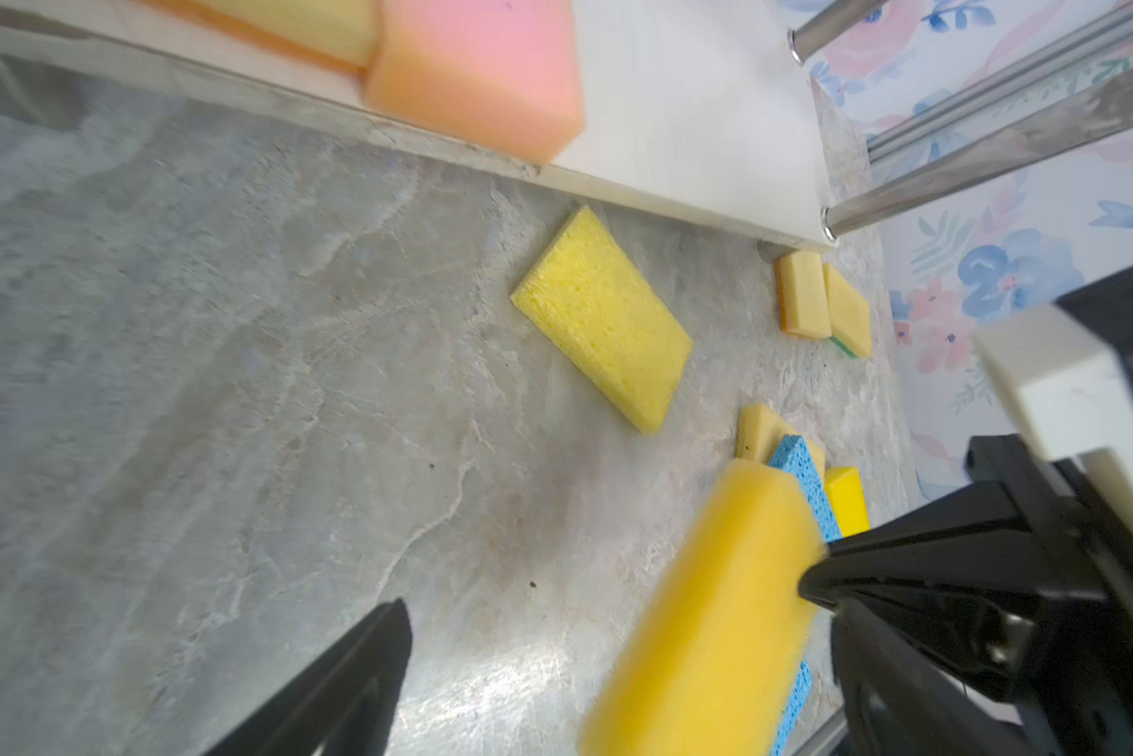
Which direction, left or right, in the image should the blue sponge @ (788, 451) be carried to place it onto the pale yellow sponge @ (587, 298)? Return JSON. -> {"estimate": "left"}
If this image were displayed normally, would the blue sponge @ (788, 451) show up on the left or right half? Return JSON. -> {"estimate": "right"}
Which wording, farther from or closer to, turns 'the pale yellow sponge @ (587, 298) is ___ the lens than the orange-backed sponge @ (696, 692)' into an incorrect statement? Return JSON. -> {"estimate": "closer to"}
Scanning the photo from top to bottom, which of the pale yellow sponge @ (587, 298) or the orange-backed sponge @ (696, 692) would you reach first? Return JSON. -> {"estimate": "the pale yellow sponge"}
